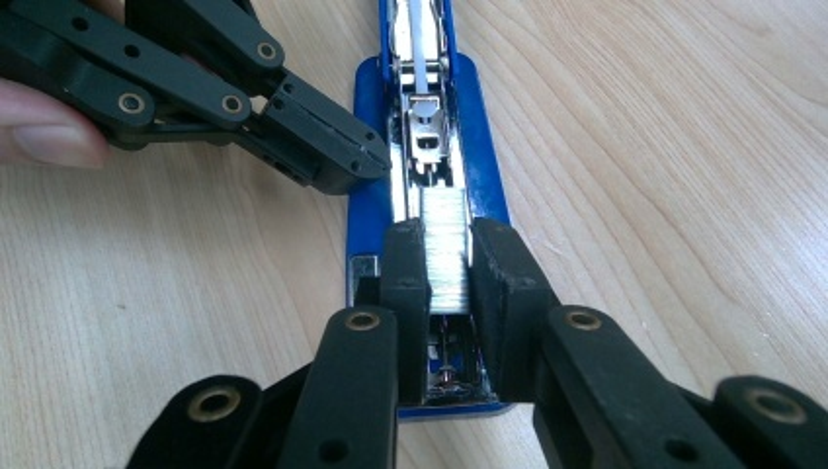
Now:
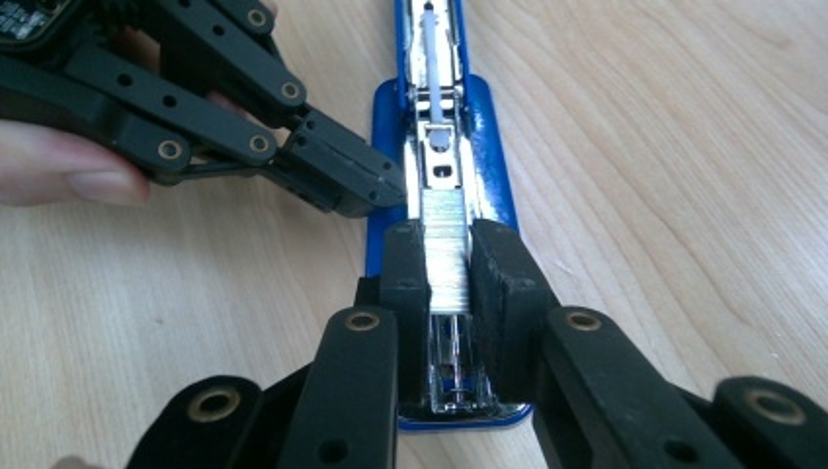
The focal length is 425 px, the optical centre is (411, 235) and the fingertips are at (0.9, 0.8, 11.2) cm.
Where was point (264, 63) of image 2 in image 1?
[239, 20]
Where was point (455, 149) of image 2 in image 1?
[442, 121]
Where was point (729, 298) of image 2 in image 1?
[719, 278]
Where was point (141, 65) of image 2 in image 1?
[100, 11]
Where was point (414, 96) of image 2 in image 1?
[399, 68]
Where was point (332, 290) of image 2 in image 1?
[311, 272]
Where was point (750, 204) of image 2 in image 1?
[737, 185]
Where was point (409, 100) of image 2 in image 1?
[393, 71]
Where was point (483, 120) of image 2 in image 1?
[469, 99]
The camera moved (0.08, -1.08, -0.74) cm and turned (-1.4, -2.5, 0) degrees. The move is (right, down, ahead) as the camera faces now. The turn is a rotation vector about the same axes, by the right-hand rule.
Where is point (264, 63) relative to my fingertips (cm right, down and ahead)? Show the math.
Match in image 1: (239, 20)
Lens distortion: small
Corrected for the turn = (239, 20) rotated by (1.4, 2.5, 0) degrees = (258, 11)
Parallax in y = 11 - 63 = -52 px
Pixels from centre = 11 - 235 = -224 px
Depth = (focal length * move down - pixels from centre * move ahead) / parallax = (425 * (-1.08) - (-224) * (-0.74)) / (-52) = (-459 - 165.76) / (-52) = -624.76 / (-52) = 12.0 cm
Right of the camera = (x - centre x) * depth / focal length = (264 - 411) * 12.0 / 425 = -4.2 cm
Down from the camera = (y - centre y) * depth / focal length = (63 - 235) * 12.0 / 425 = -4.9 cm
From the fingertips = (right, down, depth) - fingertips = (-4.2, -4.9, 12.0) - (0.9, 0.8, 11.2) = (-5.1, -5.7, 0.8) cm
Would the fingertips close on that exact spot? no
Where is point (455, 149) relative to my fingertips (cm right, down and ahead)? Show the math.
Match in image 1: (442, 121)
Lens distortion: small
Corrected for the turn = (442, 121) rotated by (1.4, 2.5, 0) degrees = (461, 109)
Parallax in y = 109 - 149 = -40 px
Pixels from centre = 109 - 235 = -126 px
Depth = (focal length * move down - pixels from centre * move ahead) / parallax = (425 * (-1.08) - (-126) * (-0.74)) / (-40) = (-459 - 93.24) / (-40) = -552.24 / (-40) = 13.8 cm
Right of the camera = (x - centre x) * depth / focal length = (455 - 411) * 13.8 / 425 = 1.4 cm
Down from the camera = (y - centre y) * depth / focal length = (149 - 235) * 13.8 / 425 = -2.8 cm
From the fingertips = (right, down, depth) - fingertips = (1.4, -2.8, 13.8) - (0.9, 0.8, 11.2) = (0.5, -3.6, 2.6) cm
Would the fingertips close on that exact spot? no
